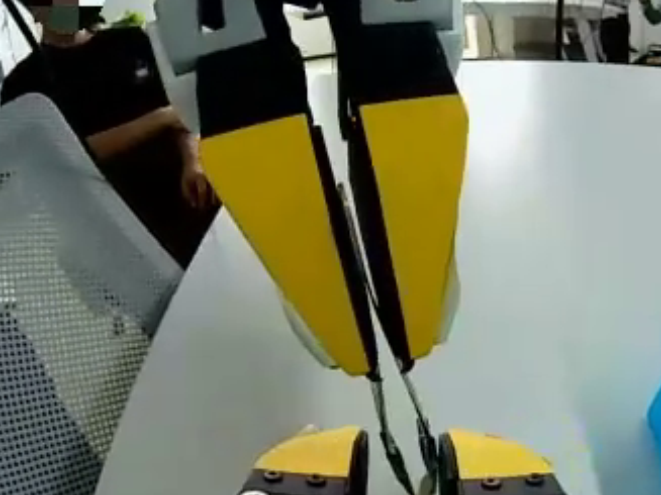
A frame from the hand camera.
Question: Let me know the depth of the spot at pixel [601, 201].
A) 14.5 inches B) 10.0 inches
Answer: B

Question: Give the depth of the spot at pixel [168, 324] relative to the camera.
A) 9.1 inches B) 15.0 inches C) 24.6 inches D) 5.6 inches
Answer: A

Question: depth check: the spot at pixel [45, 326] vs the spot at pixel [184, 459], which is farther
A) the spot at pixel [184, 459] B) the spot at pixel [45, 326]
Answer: B

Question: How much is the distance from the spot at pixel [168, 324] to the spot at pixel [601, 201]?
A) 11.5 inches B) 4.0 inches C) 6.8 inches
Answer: A

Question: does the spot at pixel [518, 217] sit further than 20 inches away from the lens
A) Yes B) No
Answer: B

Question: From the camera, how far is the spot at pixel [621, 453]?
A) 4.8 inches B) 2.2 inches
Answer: A

